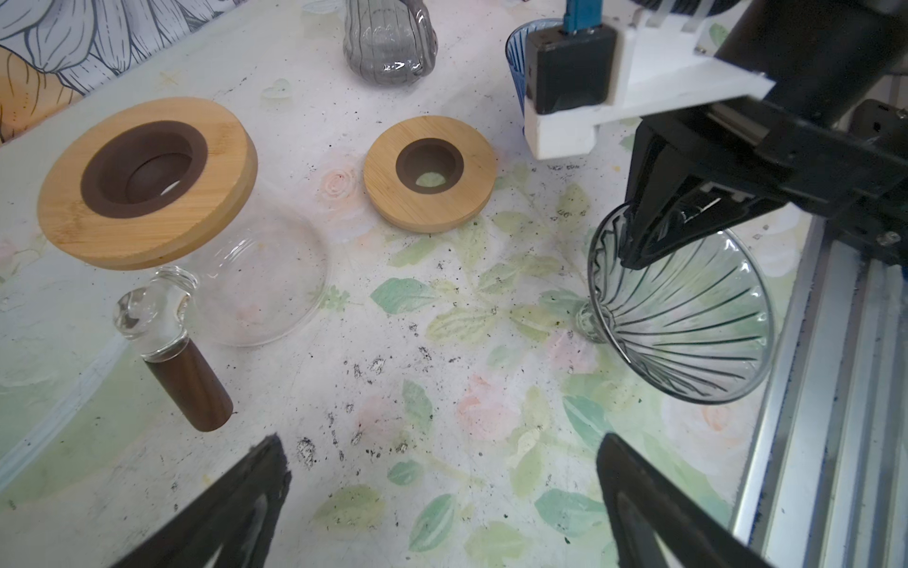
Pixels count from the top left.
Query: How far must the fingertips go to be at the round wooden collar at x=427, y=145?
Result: 26.3 cm.
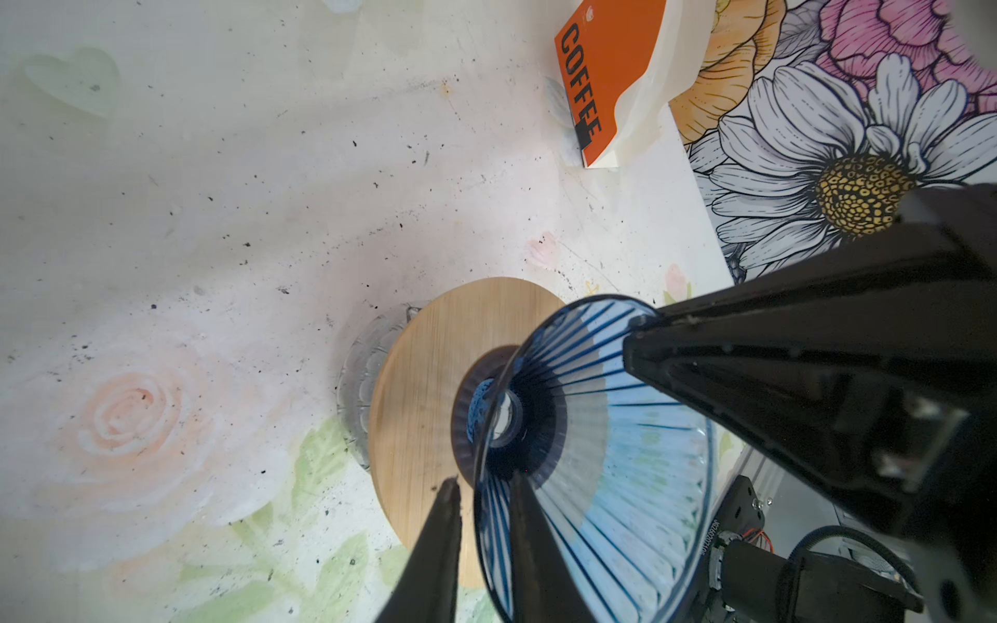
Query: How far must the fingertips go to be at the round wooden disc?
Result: 7.5 cm.
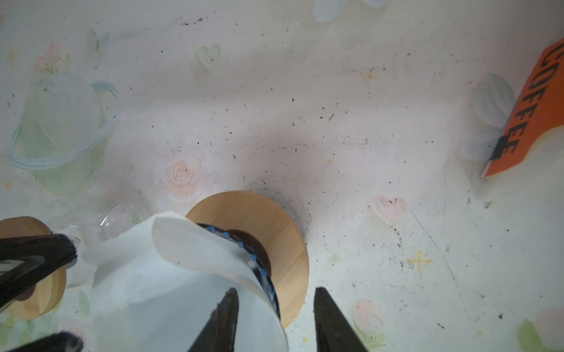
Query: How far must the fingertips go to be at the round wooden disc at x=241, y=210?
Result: 7.7 cm.
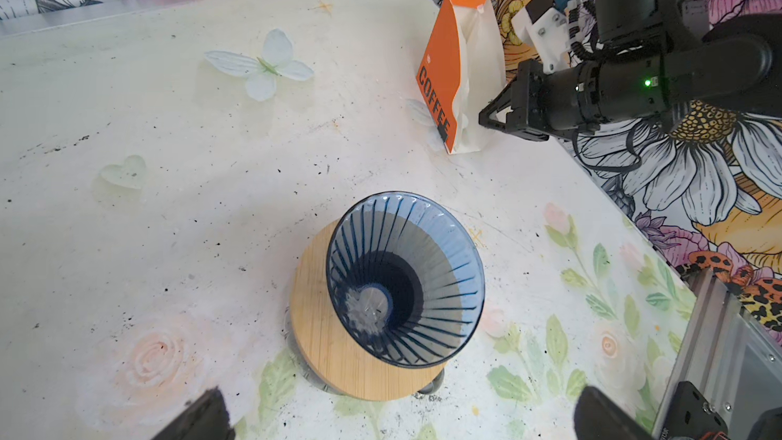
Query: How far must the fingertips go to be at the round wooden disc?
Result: 13.2 cm.
